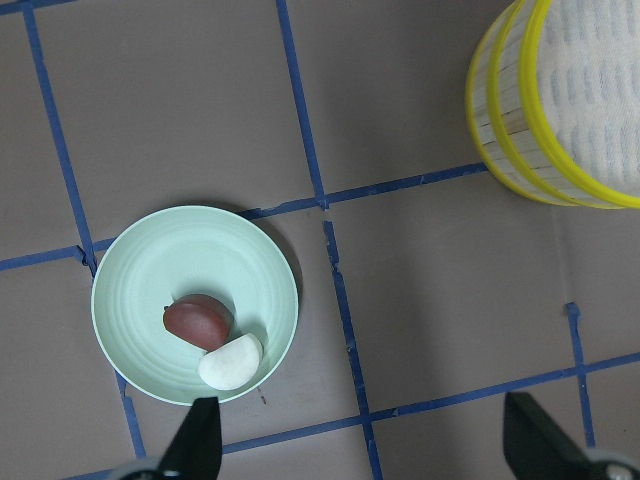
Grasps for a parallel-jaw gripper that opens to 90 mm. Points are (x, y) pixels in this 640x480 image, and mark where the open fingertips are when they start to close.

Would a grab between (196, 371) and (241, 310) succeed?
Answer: Yes

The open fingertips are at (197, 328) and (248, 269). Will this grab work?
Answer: No

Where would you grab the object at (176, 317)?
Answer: [[189, 363], [240, 306]]

